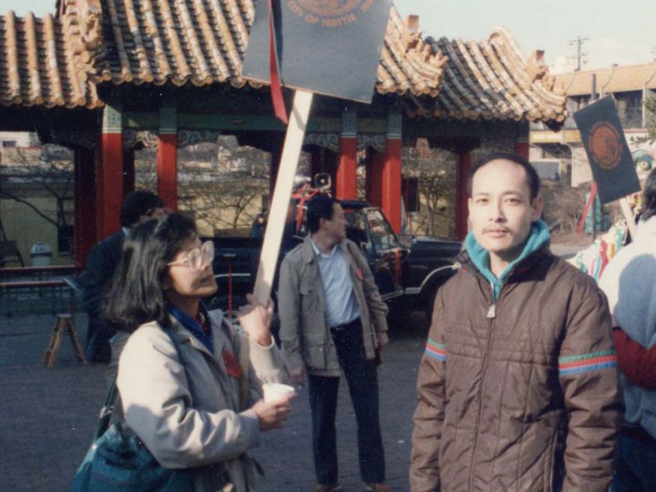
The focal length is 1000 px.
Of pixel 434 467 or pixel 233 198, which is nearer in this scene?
pixel 434 467

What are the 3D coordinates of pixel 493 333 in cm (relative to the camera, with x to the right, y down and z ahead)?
(50, 26, 297)

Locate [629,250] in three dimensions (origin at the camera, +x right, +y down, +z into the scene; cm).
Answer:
(114, 2, 373)

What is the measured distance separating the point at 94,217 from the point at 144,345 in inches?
585

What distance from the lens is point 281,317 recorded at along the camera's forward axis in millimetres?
5930

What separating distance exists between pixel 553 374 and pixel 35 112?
1332 cm

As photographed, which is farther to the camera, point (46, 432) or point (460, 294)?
point (46, 432)

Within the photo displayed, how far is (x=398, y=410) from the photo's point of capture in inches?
346

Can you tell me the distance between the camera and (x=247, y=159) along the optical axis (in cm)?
2986

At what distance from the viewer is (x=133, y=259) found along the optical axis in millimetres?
3127

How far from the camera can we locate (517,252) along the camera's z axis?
300 centimetres

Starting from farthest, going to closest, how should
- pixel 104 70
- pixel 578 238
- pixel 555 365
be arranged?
pixel 578 238 > pixel 104 70 > pixel 555 365

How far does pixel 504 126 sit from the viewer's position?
16891mm

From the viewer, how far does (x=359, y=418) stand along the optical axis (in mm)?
5993

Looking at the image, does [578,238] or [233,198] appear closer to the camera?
[233,198]

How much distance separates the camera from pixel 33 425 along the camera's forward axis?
330 inches

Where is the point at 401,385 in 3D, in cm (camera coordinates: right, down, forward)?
(74, 139, 1001)

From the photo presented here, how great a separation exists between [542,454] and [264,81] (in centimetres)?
170

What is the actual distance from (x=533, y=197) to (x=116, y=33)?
12273 mm

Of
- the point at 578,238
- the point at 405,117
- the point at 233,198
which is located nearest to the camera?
the point at 405,117

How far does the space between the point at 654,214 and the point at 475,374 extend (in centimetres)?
116

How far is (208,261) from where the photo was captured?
10.4 feet

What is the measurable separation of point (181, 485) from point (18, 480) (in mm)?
4246
